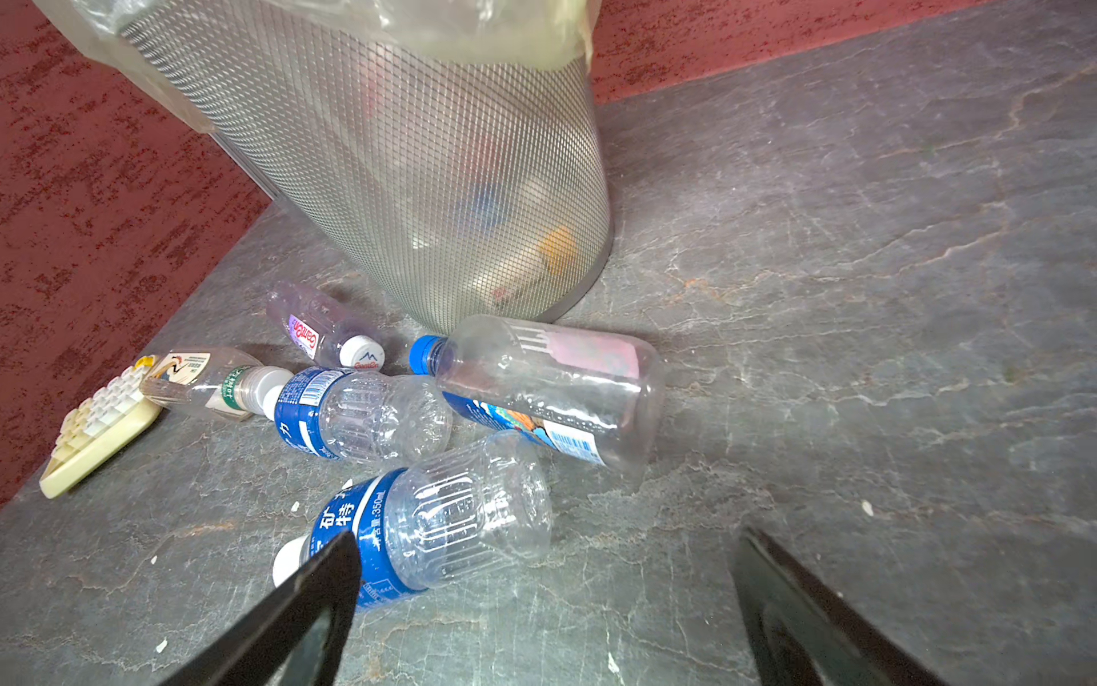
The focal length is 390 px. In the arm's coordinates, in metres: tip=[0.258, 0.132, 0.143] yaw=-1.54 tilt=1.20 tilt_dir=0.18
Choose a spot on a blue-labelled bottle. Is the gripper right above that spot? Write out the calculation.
Blue-labelled bottle: pixel (455, 518)
Where the gripper would land: (638, 616)
Gap right in the image ≈ -0.073 m
Gap up in the image ≈ 0.035 m
Image right, in the arm's axes = (cos(yaw), sin(yaw)) = (cos(-1.54), sin(-1.54)) = (0.031, -1.000)
Image up, in the arm's axes = (-sin(yaw), cos(yaw)) = (1.000, 0.031)
Move = gap right · image right + gap up · image up = -0.073 · (0.031, -1.000) + 0.035 · (1.000, 0.031) = (0.033, 0.074) m
Goal = tip + move = (0.258, 0.132) + (0.033, 0.074) = (0.291, 0.206) m
Distance to move = √(0.033² + 0.074²) = 0.081 m
Lined up (within 0.02 m)? 0.081 ≥ 0.02, so no
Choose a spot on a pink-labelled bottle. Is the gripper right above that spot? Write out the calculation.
Pink-labelled bottle: pixel (321, 324)
Where the gripper would land: (638, 616)
Gap right in the image ≈ -0.229 m
Gap up in the image ≈ 0.202 m
Image right, in the arm's axes = (cos(yaw), sin(yaw)) = (cos(-1.54), sin(-1.54)) = (0.031, -1.000)
Image up, in the arm's axes = (-sin(yaw), cos(yaw)) = (1.000, 0.031)
Move = gap right · image right + gap up · image up = -0.229 · (0.031, -1.000) + 0.202 · (1.000, 0.031) = (0.195, 0.235) m
Goal = tip + move = (0.258, 0.132) + (0.195, 0.235) = (0.453, 0.367) m
Distance to move = √(0.195² + 0.235²) = 0.305 m
Lined up (within 0.02 m)? 0.305 ≥ 0.02, so no
